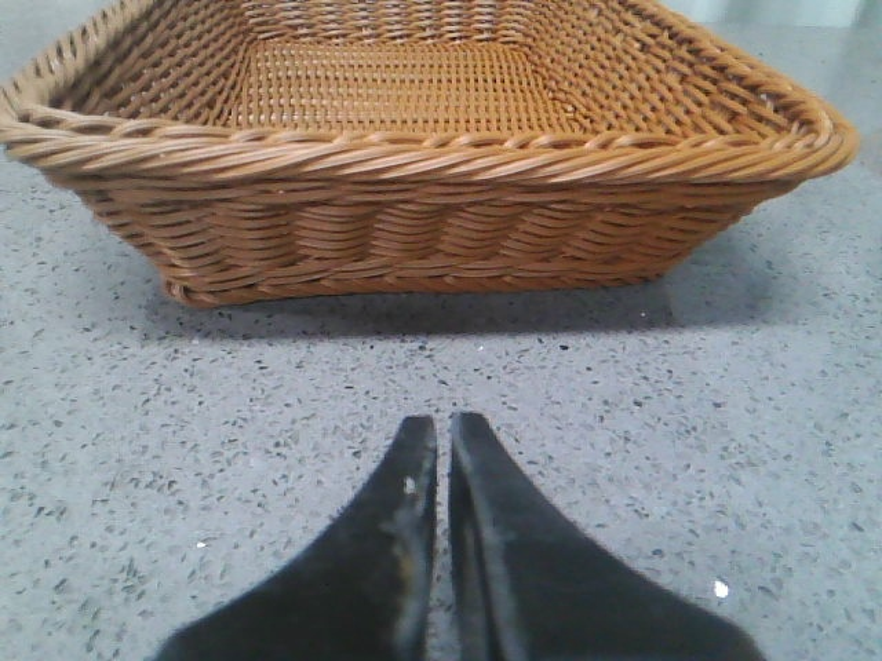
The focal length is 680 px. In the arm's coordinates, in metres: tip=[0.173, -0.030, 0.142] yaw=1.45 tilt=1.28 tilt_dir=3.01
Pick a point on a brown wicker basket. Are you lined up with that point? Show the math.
Brown wicker basket: at (414, 227)
Where the gripper would land if lowered straight down: (420, 612)
Error right in the image ~ -0.007 m
Error up in the image ~ 0.093 m
Image right, in the arm's axes = (cos(yaw), sin(yaw)) = (cos(1.45), sin(1.45)) = (0.121, 0.993)
Image up, in the arm's axes = (-sin(yaw), cos(yaw)) = (-0.993, 0.121)
Move = error right * image right + error up * image up = -0.007 * (0.121, 0.993) + 0.093 * (-0.993, 0.121) = (-0.093, 0.004) m
Goal = tip + move = (0.173, -0.030) + (-0.093, 0.004) = (0.080, -0.026) m
Distance to move = sqrt((-0.093)**2 + 0.004**2) = 0.093 m
Lined up (within 0.02 m)? 0.093 >= 0.02, so no
